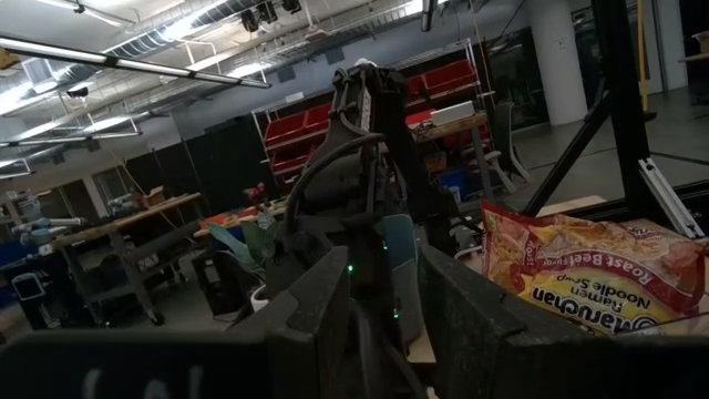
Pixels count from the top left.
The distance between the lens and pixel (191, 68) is 4.62 m.
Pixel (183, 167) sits 4.41 m from the camera.
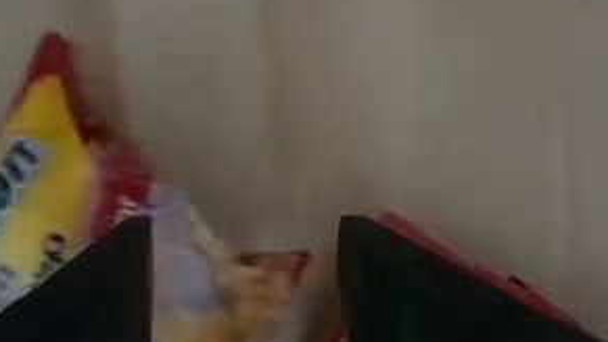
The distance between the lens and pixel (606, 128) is 0.24 m.
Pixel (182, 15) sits 0.21 m from the camera.
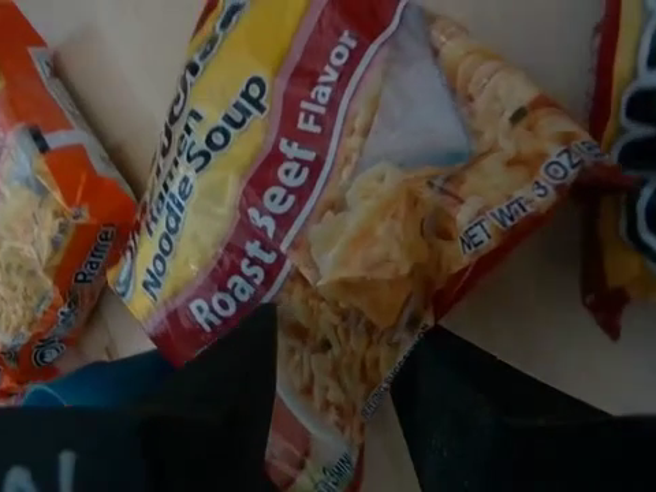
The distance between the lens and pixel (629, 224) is 0.09 m.
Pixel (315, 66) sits 0.09 m from the camera.
